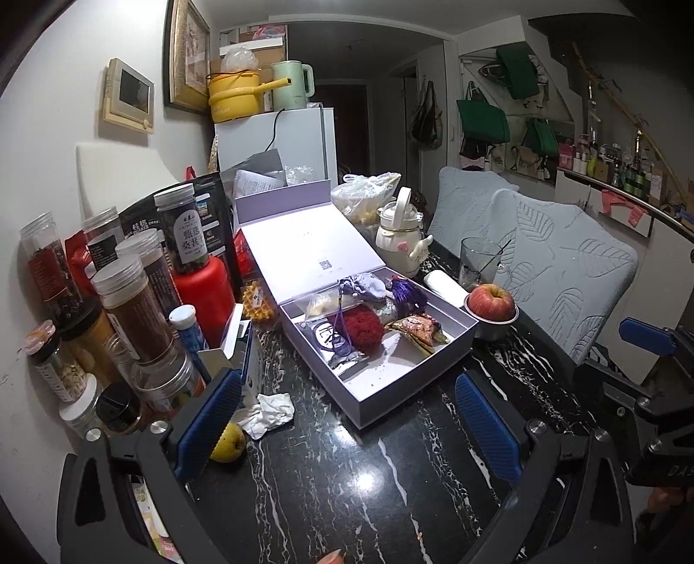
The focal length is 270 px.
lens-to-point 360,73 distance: 2.7 meters
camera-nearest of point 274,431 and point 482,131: point 274,431
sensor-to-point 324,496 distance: 0.2 meters
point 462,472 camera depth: 0.2 meters
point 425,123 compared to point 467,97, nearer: point 467,97
